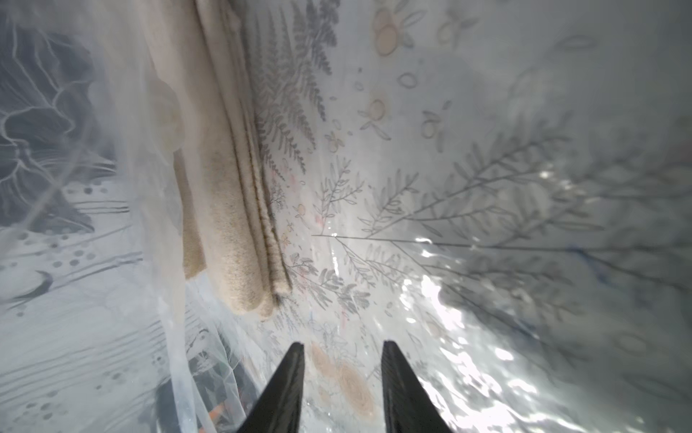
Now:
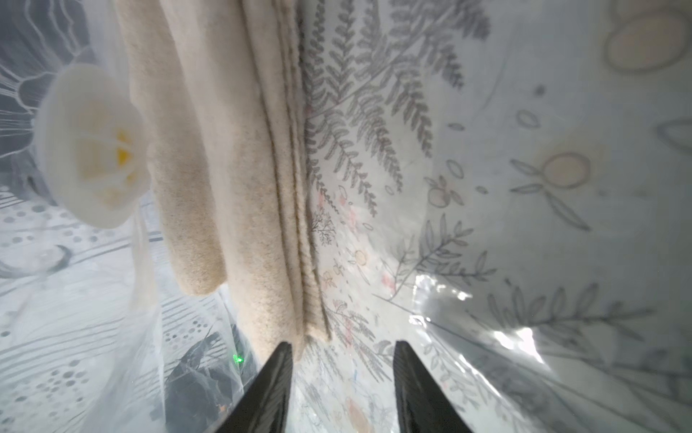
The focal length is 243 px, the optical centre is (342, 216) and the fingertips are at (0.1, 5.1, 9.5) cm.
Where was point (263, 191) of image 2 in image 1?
[225, 162]
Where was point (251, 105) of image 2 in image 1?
[212, 97]
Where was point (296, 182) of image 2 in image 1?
[252, 157]
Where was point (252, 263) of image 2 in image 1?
[220, 221]
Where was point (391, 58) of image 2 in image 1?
[298, 63]
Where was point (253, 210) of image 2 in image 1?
[218, 178]
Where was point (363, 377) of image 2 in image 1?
[316, 312]
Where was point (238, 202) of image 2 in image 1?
[206, 173]
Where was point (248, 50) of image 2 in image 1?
[208, 61]
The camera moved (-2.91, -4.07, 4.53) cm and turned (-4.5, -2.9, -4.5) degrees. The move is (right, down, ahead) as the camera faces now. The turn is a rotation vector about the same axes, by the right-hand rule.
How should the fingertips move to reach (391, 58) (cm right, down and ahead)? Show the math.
In image 1: (298, 63)
Lens distortion: small
With the camera's turn undone = (298, 63) rotated by (4.5, 2.9, 4.5) degrees = (322, 33)
Disparity in x = 322 - 391 = -69 px
Pixels from centre = 322 - 342 = -20 px
Depth = (focal length · move right - pixels from centre · move ahead) / disparity = (243 · (-2.91) - (-20) · 4.53) / (-69) = (-707.13 - (-90.6)) / (-69) = -616.53 / (-69) = 8.9 cm
Right of the camera ≈ 1.8 cm
Down from the camera ≈ -5.4 cm
From the fingertips = (right, down, depth) - fingertips = (1.8, -5.4, 8.9) - (0.1, 5.1, 9.5) = (1.7, -10.5, -0.6) cm
Would the fingertips close on that exact spot? no
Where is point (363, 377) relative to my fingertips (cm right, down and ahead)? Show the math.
In image 1: (316, 312)
Lens distortion: small
With the camera's turn undone = (316, 312) rotated by (4.5, 2.9, 4.5) degrees = (322, 288)
Disparity in y = 288 - 377 = -89 px
Pixels from centre = 288 - 216 = 72 px
Depth = (focal length · move down - pixels from centre · move ahead) / disparity = (243 · (-4.07) - 72 · 4.53) / (-89) = (-989.01 - 326.16) / (-89) = -1315.17 / (-89) = 14.8 cm
Right of the camera ≈ 1.3 cm
Down from the camera ≈ 9.1 cm
From the fingertips = (right, down, depth) - fingertips = (1.3, 9.1, 14.8) - (0.1, 5.1, 9.5) = (1.2, 4.0, 5.3) cm
Would the fingertips close on that exact spot? no
